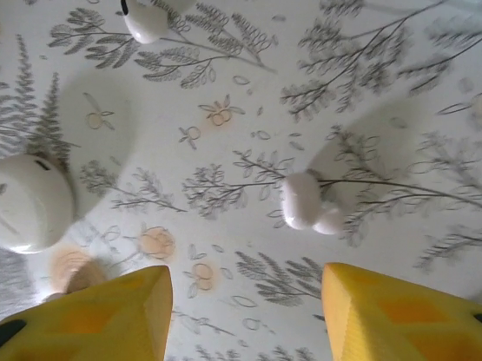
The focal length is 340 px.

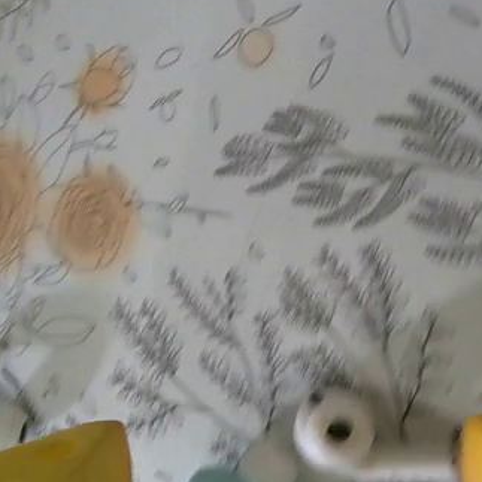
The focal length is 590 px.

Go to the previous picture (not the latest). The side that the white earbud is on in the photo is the left.
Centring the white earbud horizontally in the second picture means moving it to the left.
